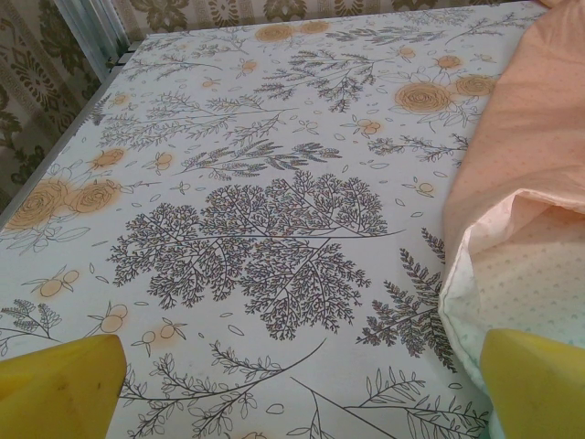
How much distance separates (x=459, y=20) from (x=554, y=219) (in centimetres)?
25.7

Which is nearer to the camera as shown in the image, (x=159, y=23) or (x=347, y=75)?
(x=347, y=75)

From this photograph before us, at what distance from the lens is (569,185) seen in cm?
15.6

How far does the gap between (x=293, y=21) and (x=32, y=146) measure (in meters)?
0.290

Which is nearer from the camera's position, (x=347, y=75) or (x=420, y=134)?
(x=420, y=134)

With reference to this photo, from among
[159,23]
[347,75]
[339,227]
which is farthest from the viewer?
[159,23]

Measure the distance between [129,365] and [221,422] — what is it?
52mm

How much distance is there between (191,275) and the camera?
18.7cm

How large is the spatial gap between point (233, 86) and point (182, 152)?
0.285 ft

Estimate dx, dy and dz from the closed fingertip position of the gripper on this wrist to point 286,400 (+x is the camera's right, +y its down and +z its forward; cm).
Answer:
(-0.6, 3.9, 5.0)

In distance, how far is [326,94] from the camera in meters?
0.280

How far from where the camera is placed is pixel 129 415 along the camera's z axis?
5.78 inches

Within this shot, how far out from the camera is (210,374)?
15.4cm

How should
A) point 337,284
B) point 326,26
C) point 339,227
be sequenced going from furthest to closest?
point 326,26 → point 339,227 → point 337,284

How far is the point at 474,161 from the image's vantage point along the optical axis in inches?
7.94

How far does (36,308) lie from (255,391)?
0.128 metres

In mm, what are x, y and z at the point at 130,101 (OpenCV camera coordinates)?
(-145, -104, 310)

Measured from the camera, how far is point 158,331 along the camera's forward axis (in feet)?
0.556

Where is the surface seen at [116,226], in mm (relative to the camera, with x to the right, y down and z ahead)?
(-110, 4, 217)

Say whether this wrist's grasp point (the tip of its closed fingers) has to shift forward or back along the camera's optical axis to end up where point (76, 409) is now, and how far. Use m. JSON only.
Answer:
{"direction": "back", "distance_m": 0.018}

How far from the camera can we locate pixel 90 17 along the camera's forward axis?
0.395m

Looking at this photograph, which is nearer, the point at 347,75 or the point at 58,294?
the point at 58,294

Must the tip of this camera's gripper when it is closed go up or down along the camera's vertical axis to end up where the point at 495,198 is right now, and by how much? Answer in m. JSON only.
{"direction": "up", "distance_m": 0.044}

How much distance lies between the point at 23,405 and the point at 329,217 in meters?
0.158

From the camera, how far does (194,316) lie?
6.79 inches

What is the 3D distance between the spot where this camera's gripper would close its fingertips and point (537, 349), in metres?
0.054

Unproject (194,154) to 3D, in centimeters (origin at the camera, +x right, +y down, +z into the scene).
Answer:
(-7.2, -4.7, 25.2)
